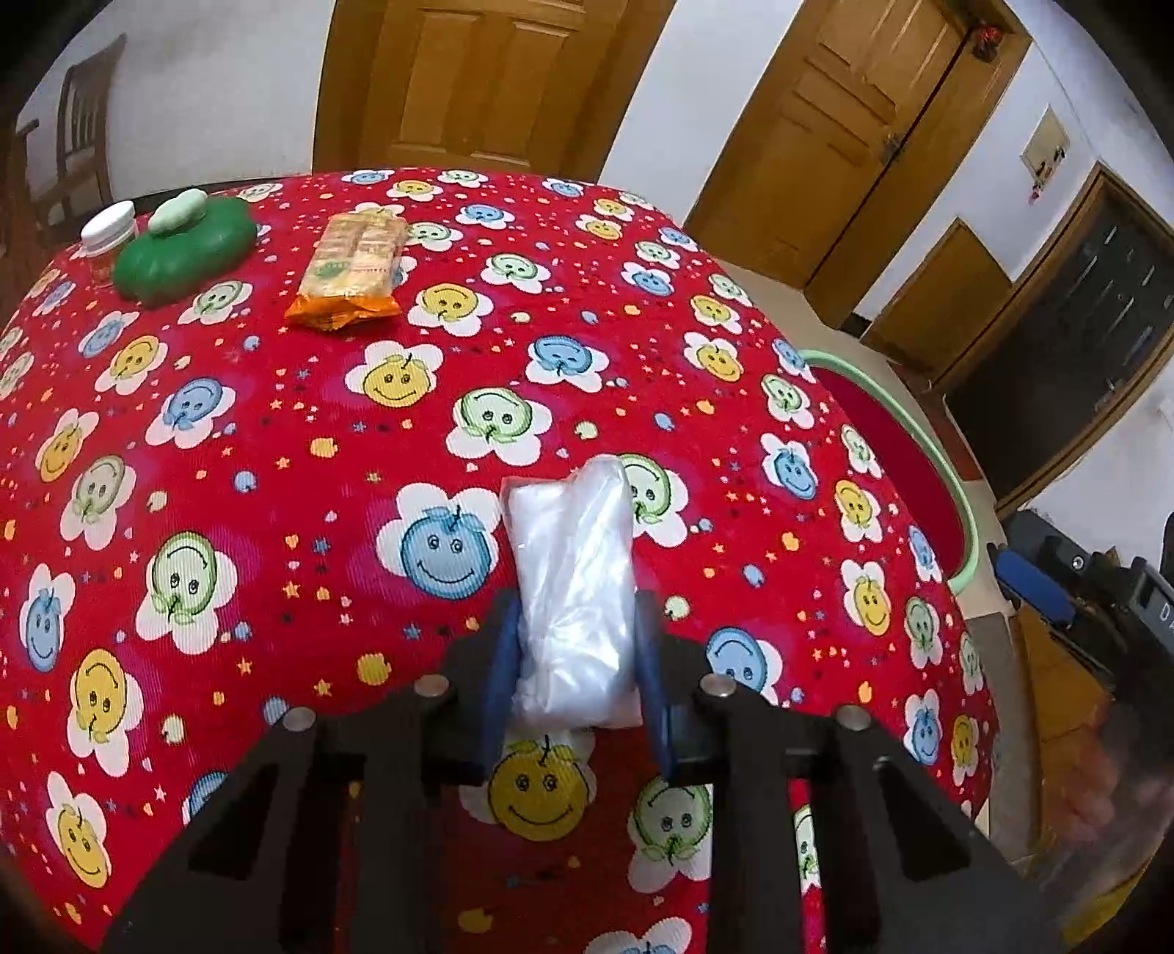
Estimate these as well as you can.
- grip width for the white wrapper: 2.8 centimeters
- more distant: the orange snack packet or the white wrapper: The orange snack packet
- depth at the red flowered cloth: 11.1 centimeters
